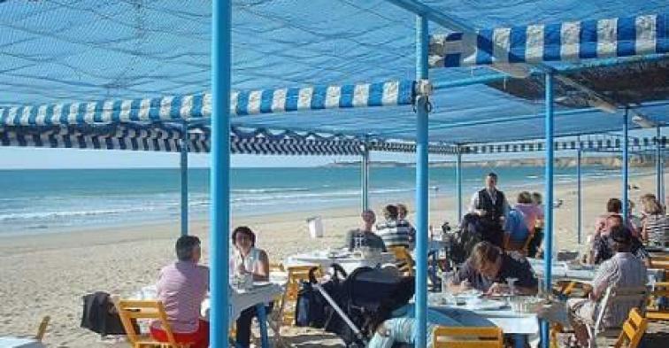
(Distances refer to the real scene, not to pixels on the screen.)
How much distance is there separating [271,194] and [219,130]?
133 ft

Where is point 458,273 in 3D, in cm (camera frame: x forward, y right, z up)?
(486, 83, -66)

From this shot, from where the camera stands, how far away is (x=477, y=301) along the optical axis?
14.0 feet

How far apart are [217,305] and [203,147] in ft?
19.4

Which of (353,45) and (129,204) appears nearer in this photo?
(353,45)

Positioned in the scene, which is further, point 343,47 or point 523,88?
point 523,88

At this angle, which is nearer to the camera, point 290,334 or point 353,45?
point 353,45

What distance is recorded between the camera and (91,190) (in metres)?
45.8

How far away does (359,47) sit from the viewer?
4.91 metres

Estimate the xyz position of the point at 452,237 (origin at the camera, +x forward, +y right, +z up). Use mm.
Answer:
(8172, 1322, -713)

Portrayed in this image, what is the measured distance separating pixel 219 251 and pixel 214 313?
8.0 inches

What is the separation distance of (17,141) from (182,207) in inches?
70.8

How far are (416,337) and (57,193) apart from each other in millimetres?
43256

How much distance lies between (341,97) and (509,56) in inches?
35.4

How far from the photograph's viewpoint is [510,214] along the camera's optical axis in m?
8.69

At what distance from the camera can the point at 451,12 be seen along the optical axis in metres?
4.18

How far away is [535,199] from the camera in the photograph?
10.1 metres

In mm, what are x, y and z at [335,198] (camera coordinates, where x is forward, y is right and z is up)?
(37000, 67, -1255)

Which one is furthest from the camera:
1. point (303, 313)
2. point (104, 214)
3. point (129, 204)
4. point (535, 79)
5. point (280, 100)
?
point (129, 204)

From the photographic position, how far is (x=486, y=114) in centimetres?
942

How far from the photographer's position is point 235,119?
26.4 ft

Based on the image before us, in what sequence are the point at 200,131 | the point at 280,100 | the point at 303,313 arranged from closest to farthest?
1. the point at 280,100
2. the point at 303,313
3. the point at 200,131

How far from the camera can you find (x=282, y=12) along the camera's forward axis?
4.00 meters
